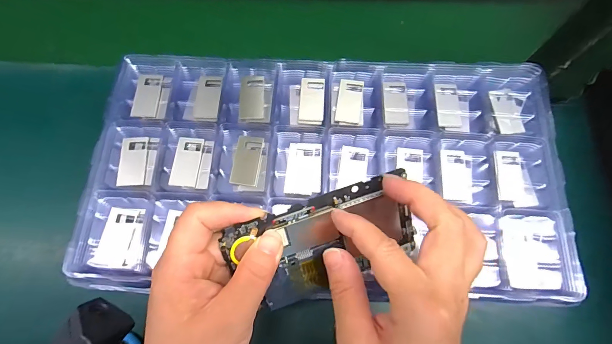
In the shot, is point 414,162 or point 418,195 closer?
point 418,195

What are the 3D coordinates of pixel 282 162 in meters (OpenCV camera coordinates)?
(-0.020, -0.008, 0.285)

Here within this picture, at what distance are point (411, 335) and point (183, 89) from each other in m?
0.271

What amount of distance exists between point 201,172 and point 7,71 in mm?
296

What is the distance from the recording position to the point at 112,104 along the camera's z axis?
0.297 meters

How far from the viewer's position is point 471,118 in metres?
0.304

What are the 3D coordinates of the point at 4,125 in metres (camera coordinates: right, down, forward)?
(-0.349, -0.054, 0.387)

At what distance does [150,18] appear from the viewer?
54.2 cm

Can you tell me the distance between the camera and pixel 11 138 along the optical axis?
39.1 centimetres

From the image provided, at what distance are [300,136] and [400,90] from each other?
0.345 ft

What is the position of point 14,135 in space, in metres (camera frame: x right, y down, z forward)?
(-0.340, -0.042, 0.391)

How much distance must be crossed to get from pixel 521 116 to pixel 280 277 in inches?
10.28

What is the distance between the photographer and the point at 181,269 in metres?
0.181

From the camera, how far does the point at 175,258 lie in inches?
7.16

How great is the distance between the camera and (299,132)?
0.968 ft

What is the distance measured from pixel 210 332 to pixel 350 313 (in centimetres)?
7.5

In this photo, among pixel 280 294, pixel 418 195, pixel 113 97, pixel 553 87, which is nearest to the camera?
pixel 418 195

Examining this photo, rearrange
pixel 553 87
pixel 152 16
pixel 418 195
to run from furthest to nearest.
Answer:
pixel 152 16 > pixel 553 87 > pixel 418 195

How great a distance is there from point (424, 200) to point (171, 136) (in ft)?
0.709

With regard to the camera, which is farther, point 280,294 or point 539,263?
point 539,263

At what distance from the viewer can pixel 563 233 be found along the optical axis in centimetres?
26.4

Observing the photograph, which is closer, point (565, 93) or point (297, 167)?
point (297, 167)

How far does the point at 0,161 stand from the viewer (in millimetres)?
389
